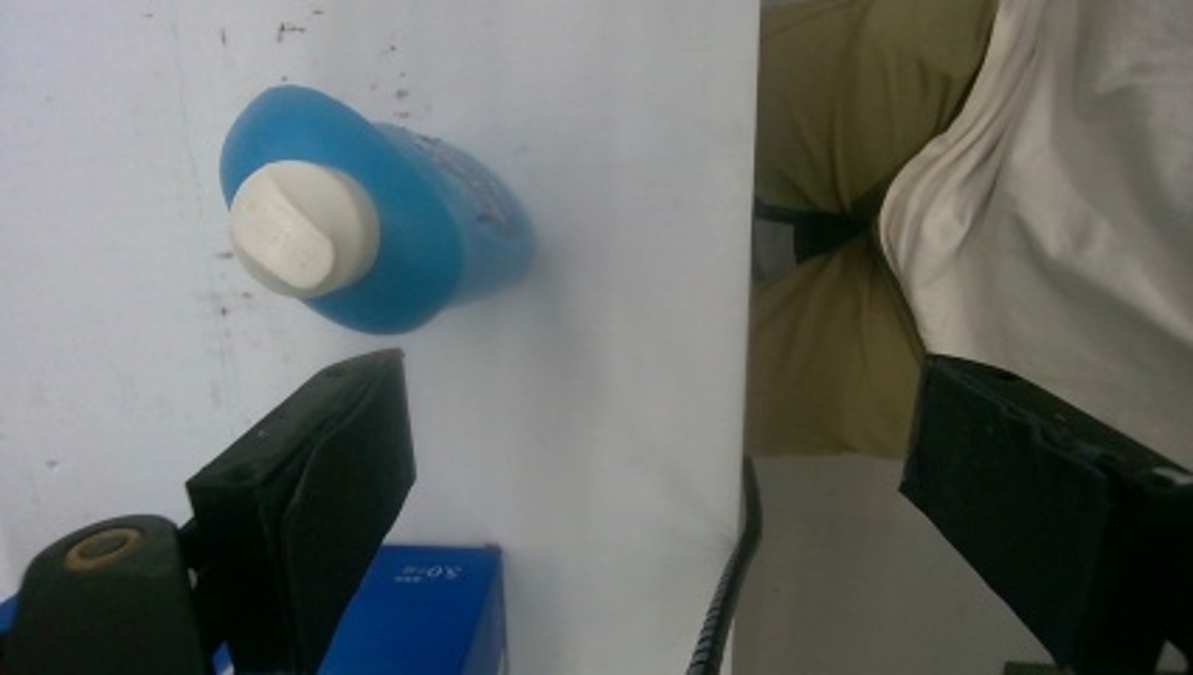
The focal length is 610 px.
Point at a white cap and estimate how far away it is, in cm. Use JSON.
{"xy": [305, 215], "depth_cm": 13.8}
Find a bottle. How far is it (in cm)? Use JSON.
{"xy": [384, 232], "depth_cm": 15.5}
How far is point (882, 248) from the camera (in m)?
0.462
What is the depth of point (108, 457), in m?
0.363
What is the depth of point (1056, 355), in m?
0.358
